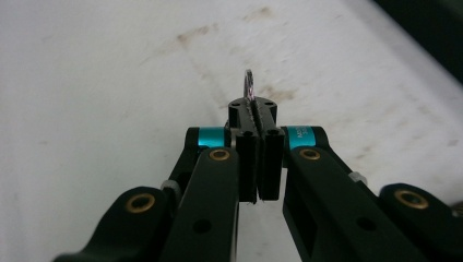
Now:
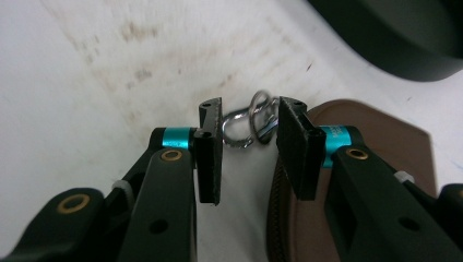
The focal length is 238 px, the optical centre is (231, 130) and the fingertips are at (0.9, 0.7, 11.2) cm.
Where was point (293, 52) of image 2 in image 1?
[432, 124]
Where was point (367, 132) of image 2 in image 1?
out of view
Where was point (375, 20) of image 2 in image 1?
out of view
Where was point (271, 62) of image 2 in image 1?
[410, 134]
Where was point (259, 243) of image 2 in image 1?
out of view
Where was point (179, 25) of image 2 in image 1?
[314, 90]
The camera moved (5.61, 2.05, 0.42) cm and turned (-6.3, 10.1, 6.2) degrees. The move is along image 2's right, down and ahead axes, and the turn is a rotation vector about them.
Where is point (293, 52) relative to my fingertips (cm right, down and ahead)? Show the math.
Match in image 1: (432, 124)
Lens distortion: small
With the camera's turn undone = (432, 124) rotated by (6.3, -10.1, -6.2) degrees = (368, 83)
Shift in x = 368 − 293 = 75 px
Pixels from centre = 368 − 231 = 137 px
Depth = (focal length × move right − pixels from centre × move ahead) ÷ shift = (238 × 5.61 − 137 × 0.42) ÷ 75 = (1335.18 − 57.54) ÷ 75 = 1277.64 ÷ 75 = 17.0 cm
Right of the camera = (x − centre x) × depth ÷ focal length = (293 − 231) × 17.0 ÷ 238 = 4.4 cm
Down from the camera = (y − centre y) × depth ÷ focal length = (52 − 130) × 17.0 ÷ 238 = -5.6 cm
Offset = (right, down, depth) − fingertips = (4.4, -5.6, 17.0) − (0.9, 0.7, 11.2) = (3.5, -6.3, 5.8) cm
If I closed now, would that point be between the fingertips? no
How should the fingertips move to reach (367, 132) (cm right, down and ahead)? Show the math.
Match in image 1: out of view, so can't triangulate
Depth by eye ≈ 12.0 cm
Right of the camera = (x − centre x) × depth ÷ focal length = (367 − 231) × 12.0 ÷ 238 = 6.9 cm
Down from the camera = (y − centre y) × depth ÷ focal length = (132 − 130) × 12.0 ÷ 238 = 0.1 cm
Offset = (right, down, depth) − fingertips = (6.9, 0.1, 12.0) − (0.9, 0.7, 11.2) = (6.0, -0.6, 0.8) cm
If I closed now, would that point be between the fingertips? no
